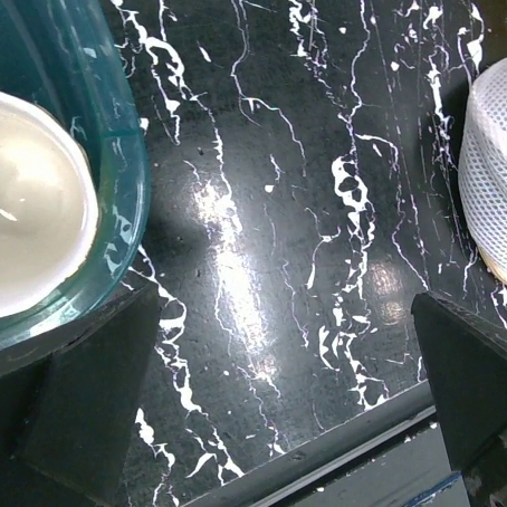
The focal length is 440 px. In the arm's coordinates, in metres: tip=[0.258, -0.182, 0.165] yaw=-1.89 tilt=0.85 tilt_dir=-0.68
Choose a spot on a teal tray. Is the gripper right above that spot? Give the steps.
Teal tray: pixel (38, 24)
Spot straight below the gripper: (204, 253)
Offset right in the image ≈ -0.095 m
Offset up in the image ≈ 0.133 m
Image right, in the arm's axes = (cos(yaw), sin(yaw)) = (cos(-1.89), sin(-1.89)) = (-0.314, -0.949)
Image up, in the arm's axes = (-sin(yaw), cos(yaw)) = (0.949, -0.314)
Move = offset right × image right + offset up × image up = -0.095 × (-0.314, -0.949) + 0.133 × (0.949, -0.314) = (0.156, 0.048) m
New position = tip + move = (0.258, -0.182) + (0.156, 0.048) = (0.414, -0.134) m
Distance to move = √(0.156² + 0.048²) = 0.163 m
Lined up (within 0.02 m)? 0.163 ≥ 0.02, so no
